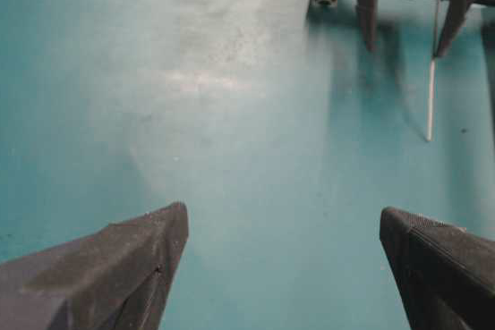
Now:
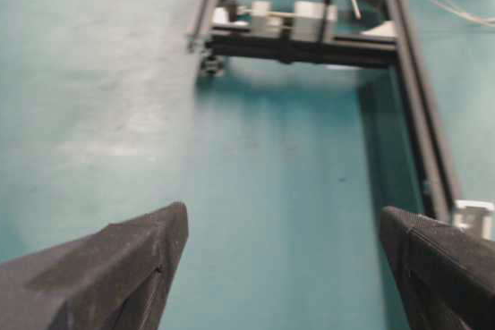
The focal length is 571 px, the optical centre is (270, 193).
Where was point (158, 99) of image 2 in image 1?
[269, 30]
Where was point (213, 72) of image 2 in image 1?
[327, 4]
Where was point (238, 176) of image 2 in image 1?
[352, 119]
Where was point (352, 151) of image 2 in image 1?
[474, 99]
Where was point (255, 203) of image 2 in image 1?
[369, 149]
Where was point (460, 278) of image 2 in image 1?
on the gripper
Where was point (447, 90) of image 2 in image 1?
out of view
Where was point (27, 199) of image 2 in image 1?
[140, 129]
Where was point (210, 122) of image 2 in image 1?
[323, 57]
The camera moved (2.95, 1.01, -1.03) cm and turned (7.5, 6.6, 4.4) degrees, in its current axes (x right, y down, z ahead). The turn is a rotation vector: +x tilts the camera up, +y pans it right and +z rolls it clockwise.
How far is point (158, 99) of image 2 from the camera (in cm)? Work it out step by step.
Same point in image 1: (269, 30)
Lens distortion: small
Without the rotation = (269, 30) rotated by (-7.5, -6.6, -4.4) degrees = (194, 110)
Parallax in x = 194 - 158 = 36 px
Pixels from centre = 194 - 270 = -76 px
Depth = (focal length * move right - pixels from centre * move ahead) / parallax = (571 * 2.95 - (-76) * (-1.03)) / 36 = (1684.45 - 78.28) / 36 = 1606.17 / 36 = 44.6 cm
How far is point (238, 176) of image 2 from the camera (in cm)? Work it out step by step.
Same point in image 1: (352, 119)
Lens distortion: small
Without the rotation = (352, 119) rotated by (-7.5, -6.6, -4.4) degrees = (282, 191)
Parallax in x = 282 - 238 = 44 px
Pixels from centre = 282 - 270 = 12 px
Depth = (focal length * move right - pixels from centre * move ahead) / parallax = (571 * 2.95 - 12 * (-1.03)) / 44 = (1684.45 - (-12.36)) / 44 = 1696.81 / 44 = 38.6 cm
